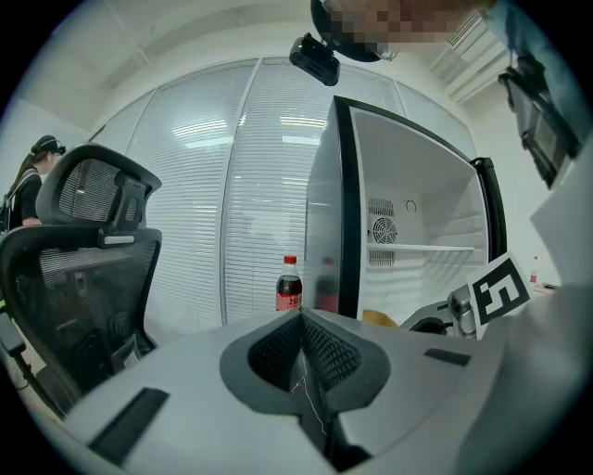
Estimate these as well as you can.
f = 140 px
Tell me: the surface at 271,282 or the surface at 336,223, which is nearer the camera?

surface at 336,223

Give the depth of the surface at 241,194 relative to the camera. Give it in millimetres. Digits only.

656

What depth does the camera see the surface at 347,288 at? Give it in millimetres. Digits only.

138

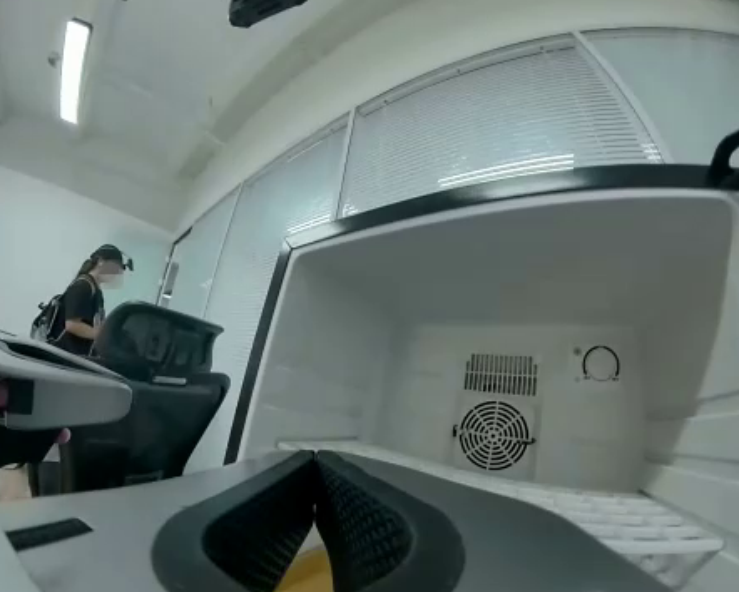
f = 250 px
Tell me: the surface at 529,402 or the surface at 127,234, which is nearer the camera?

surface at 529,402

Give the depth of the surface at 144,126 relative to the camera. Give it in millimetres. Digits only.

2144

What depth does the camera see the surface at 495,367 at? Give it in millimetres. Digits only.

307

